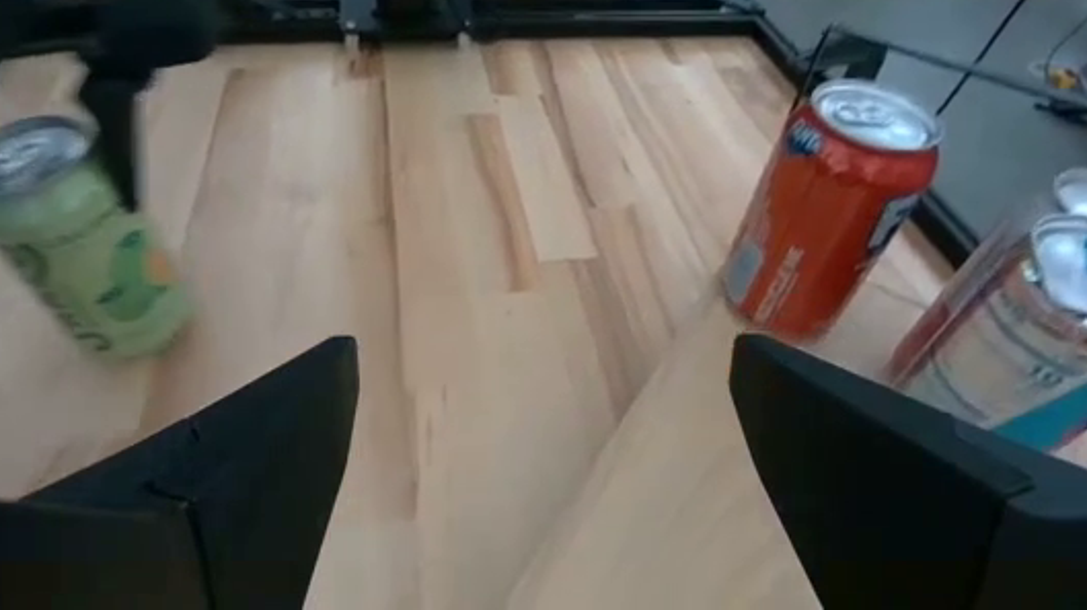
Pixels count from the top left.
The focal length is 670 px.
**Question:** Is the red can at 853,161 narrow enough to grasp if the fingers open to 5in?
a: No b: Yes
**Answer:** b

**Question:** To get the red can at 853,161 over to the green can at 40,206, would it have to go right or left in the image?
a: left b: right
**Answer:** a

